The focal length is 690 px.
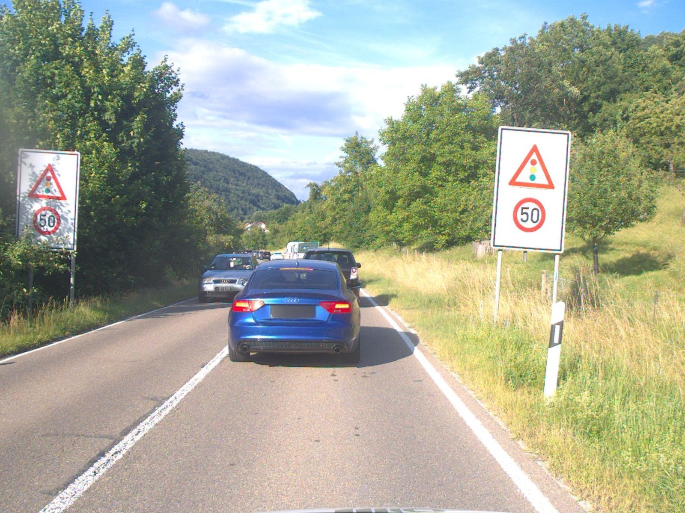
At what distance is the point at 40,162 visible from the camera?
48.0ft

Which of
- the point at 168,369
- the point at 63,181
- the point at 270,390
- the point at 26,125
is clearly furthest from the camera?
the point at 26,125

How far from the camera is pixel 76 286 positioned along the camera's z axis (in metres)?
18.5

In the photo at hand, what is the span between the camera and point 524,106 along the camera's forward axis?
232 feet

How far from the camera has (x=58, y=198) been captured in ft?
48.1

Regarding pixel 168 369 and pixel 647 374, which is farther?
pixel 168 369

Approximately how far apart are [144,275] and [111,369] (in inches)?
745

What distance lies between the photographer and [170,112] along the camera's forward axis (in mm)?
21731

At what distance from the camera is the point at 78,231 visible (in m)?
14.4

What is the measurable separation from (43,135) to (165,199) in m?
3.95

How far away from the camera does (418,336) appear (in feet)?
42.2

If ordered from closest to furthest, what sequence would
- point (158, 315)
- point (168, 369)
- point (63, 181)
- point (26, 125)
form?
point (168, 369), point (63, 181), point (158, 315), point (26, 125)

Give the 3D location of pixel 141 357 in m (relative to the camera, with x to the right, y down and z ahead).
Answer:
(-2.81, 1.36, 9.76)

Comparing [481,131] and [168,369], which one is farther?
[481,131]

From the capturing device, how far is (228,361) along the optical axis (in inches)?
376

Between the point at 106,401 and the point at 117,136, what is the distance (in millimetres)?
14850

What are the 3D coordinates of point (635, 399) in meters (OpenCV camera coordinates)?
(2.82, 1.31, 6.62)

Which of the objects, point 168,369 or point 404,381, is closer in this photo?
point 404,381

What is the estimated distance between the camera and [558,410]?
21.3 feet

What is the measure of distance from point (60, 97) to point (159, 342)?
1111 cm

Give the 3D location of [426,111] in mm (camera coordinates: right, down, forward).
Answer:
(5934, -9805, 48948)

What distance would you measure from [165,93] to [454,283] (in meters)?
11.1

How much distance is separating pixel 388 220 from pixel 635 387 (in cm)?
4524
